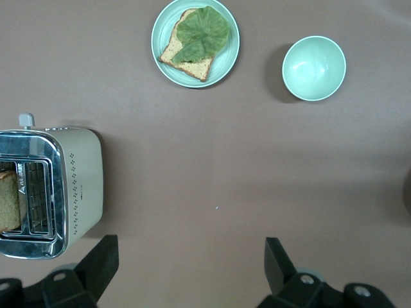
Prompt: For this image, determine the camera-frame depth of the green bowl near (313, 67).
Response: Around 56.5 cm.

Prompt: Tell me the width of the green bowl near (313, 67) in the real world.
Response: Around 13.5 cm.

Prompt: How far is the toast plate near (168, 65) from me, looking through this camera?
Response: Around 56.6 cm.

